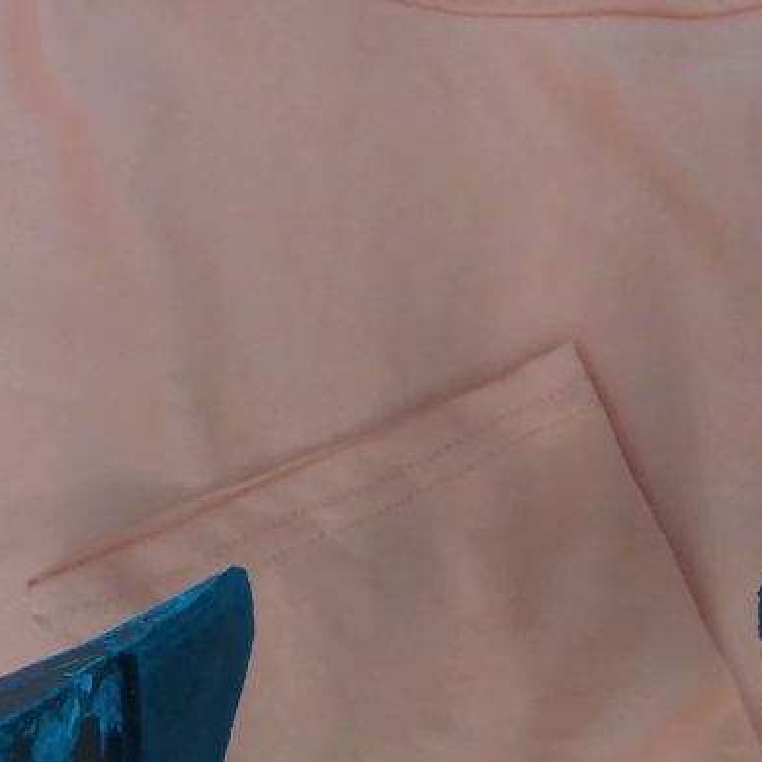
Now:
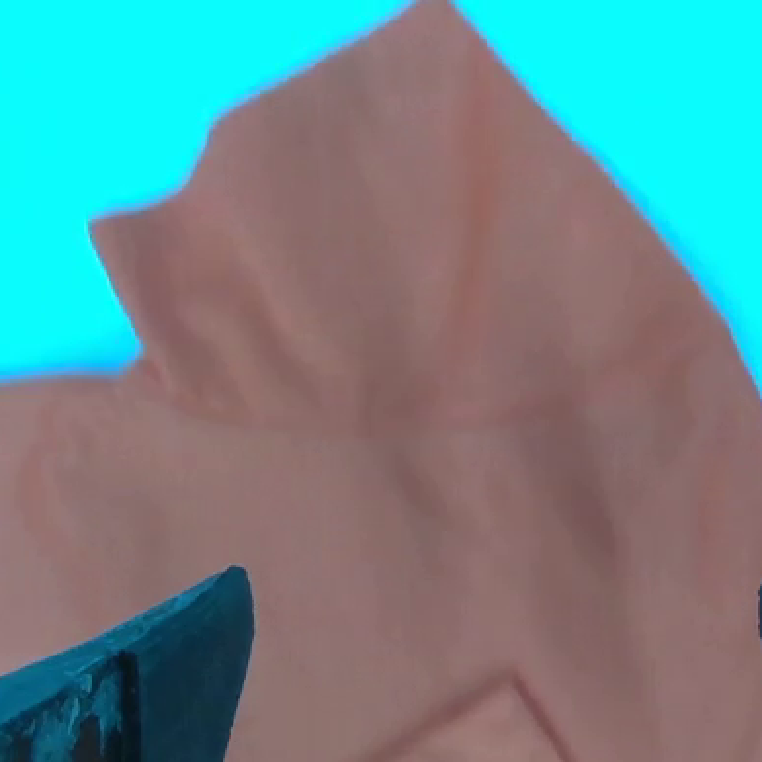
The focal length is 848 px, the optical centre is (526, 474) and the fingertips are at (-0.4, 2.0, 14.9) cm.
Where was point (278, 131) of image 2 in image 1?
out of view
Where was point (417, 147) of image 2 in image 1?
out of view
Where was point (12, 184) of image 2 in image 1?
out of view
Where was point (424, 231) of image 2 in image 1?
out of view
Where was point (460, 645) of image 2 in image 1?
[516, 298]
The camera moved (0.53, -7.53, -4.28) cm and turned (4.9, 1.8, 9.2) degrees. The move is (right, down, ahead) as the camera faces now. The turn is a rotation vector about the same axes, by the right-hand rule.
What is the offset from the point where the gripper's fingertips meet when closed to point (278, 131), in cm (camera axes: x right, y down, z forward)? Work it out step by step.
In image 1: out of view, so can't triangulate
Estimated depth ≈ 25.6 cm
Right of the camera = (x - centre x) · depth / focal length = (278 - 526) · 25.6 / 848 = -7.5 cm
Down from the camera = (y - centre y) · depth / focal length = (131 - 474) · 25.6 / 848 = -10.4 cm
From the fingertips = (right, down, depth) - fingertips = (-7.5, -10.4, 25.6) - (-0.4, 2.0, 14.9) = (-7.1, -12.4, 10.7) cm
Between the fingers? no
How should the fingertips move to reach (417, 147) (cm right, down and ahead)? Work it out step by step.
In image 1: out of view, so can't triangulate
Estimated depth ≈ 25.4 cm
Right of the camera = (x - centre x) · depth / focal length = (417 - 526) · 25.4 / 848 = -3.3 cm
Down from the camera = (y - centre y) · depth / focal length = (147 - 474) · 25.4 / 848 = -9.8 cm
From the fingertips = (right, down, depth) - fingertips = (-3.3, -9.8, 25.4) - (-0.4, 2.0, 14.9) = (-2.9, -11.8, 10.5) cm
Between the fingers? no
